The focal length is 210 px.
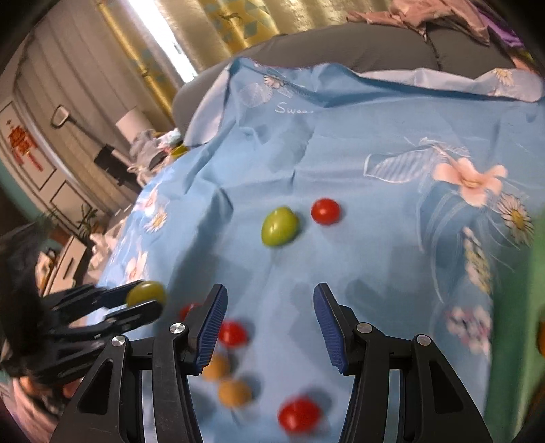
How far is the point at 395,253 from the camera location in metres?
0.159

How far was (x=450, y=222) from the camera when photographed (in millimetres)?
123

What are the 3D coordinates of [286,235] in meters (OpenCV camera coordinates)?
(0.015, 0.001, 0.203)

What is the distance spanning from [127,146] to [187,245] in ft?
4.657

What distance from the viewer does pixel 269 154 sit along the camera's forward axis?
10.74 inches

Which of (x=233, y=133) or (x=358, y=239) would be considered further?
(x=233, y=133)

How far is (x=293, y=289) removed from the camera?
0.183m

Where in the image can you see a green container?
(514, 307)

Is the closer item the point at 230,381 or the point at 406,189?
the point at 230,381

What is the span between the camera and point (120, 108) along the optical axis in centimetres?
86.2

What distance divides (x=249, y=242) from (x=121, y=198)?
2.006m

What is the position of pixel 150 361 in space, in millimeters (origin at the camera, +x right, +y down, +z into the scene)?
(-47, 49, 60)

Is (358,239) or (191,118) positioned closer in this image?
(358,239)

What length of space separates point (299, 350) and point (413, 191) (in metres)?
0.183

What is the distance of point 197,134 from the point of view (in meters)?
0.530

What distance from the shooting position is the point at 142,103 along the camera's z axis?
2.851ft

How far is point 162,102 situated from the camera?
86.3 cm
